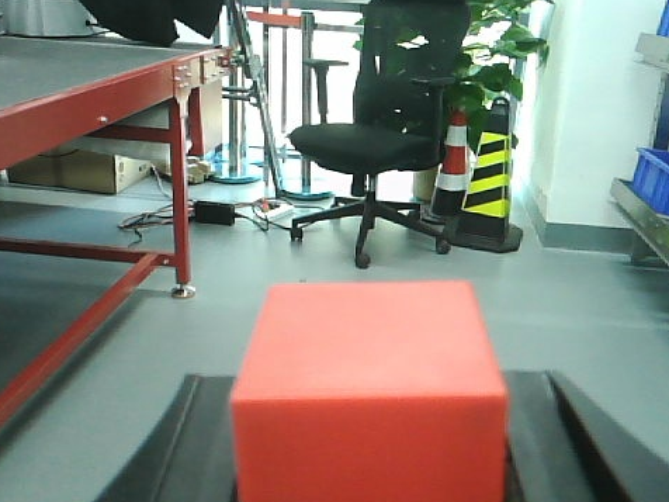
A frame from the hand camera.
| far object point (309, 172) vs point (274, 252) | point (309, 172) |
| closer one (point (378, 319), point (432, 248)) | point (378, 319) |
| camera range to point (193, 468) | 0.09 m |
